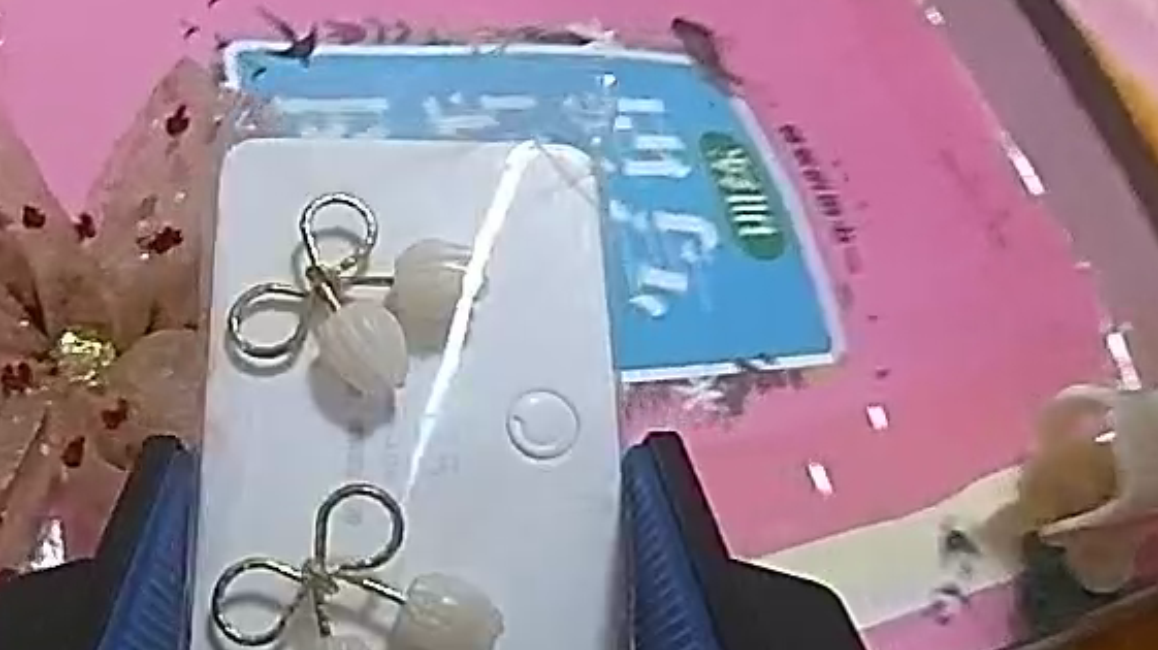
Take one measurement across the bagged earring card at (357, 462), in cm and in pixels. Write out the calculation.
Physical size ≈ 4.0 cm
Opposite edges: (196, 470), (618, 450)
Size in the image = √((618 − 196)² + (470 − 450)²) = 422 px
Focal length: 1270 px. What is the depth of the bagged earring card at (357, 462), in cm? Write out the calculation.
Distance = focal length × physical size ÷ size in the image = 1270 × 4.0 ÷ 422 = 12.0 cm
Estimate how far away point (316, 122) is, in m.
0.255
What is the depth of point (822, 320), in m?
0.262
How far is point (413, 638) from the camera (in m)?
0.107
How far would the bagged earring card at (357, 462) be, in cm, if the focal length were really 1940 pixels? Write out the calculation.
Distance = focal length × physical size ÷ size in the image = 1940 × 4.0 ÷ 422 = 18.4 cm
